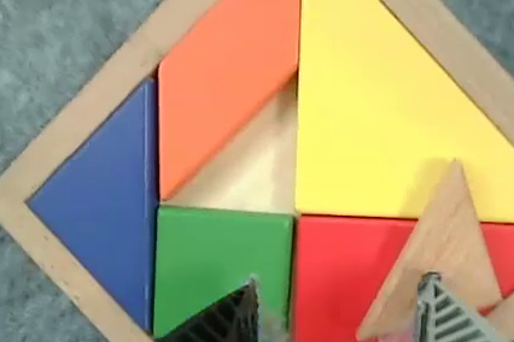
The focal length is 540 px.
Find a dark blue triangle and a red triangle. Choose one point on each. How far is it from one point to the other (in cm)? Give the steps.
Dark blue triangle: pixel (98, 200), depth ≈ 14.5 cm
Red triangle: pixel (345, 254), depth ≈ 13.6 cm
Difference across the image ≈ 6.6 cm
Depth difference = 14.5 - 13.6 = 0.9 cm
Total distance = √(difference across the image² + depth difference²) = √(6.6² + 0.9²) = 6.7 cm
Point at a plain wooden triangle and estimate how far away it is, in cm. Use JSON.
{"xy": [444, 245], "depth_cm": 13.0}
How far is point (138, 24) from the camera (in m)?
0.146
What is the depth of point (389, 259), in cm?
13.5
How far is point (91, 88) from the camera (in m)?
0.142
